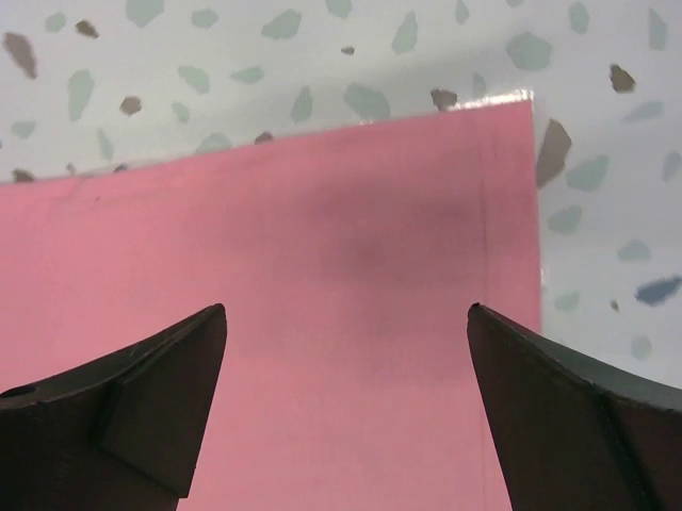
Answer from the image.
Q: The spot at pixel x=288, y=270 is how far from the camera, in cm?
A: Somewhere near 20.4 centimeters.
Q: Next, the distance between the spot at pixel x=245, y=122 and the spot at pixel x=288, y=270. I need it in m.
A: I get 0.071 meters.
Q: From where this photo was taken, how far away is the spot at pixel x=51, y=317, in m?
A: About 0.231 meters.
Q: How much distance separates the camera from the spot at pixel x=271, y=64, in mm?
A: Looks like 176 millimeters.
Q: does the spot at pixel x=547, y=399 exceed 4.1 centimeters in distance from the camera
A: Yes.
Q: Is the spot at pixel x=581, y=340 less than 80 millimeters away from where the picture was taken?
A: No.
